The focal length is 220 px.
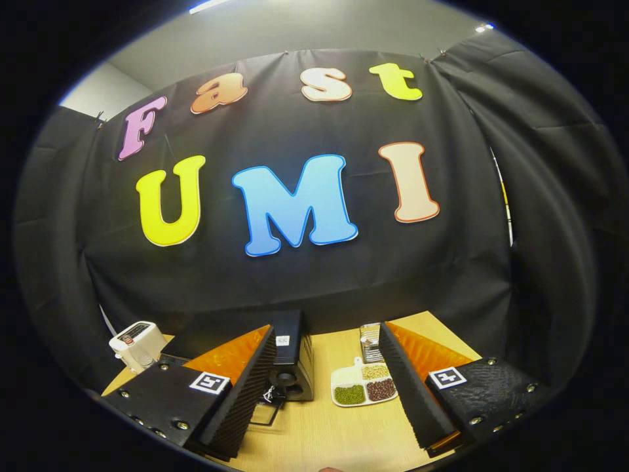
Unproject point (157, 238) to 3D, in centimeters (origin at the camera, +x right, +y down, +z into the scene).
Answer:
(-56.1, 0.8, 59.6)

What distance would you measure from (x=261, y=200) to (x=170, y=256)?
402 mm

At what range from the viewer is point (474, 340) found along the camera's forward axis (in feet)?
1.896

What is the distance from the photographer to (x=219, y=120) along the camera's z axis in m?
0.587

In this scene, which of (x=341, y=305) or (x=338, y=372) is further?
(x=341, y=305)

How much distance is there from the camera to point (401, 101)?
601 millimetres

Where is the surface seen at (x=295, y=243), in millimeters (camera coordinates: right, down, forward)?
(-55, 25, 621)

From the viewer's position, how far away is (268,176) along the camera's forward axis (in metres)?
0.601

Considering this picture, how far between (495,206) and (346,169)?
634 millimetres

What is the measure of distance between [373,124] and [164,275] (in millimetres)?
957

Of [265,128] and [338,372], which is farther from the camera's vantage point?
[265,128]

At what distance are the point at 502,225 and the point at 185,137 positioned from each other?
1.297 metres

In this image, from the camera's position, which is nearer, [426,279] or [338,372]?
[338,372]

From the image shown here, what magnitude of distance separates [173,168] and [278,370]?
29.65 inches

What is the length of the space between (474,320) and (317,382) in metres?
0.685

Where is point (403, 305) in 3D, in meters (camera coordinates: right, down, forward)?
(0.317, 0.281, 0.661)

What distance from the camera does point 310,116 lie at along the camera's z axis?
59.6 cm

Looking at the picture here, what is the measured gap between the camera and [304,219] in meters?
0.615

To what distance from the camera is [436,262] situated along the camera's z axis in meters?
0.650

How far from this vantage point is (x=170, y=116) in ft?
1.849

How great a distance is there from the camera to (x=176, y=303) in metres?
0.631
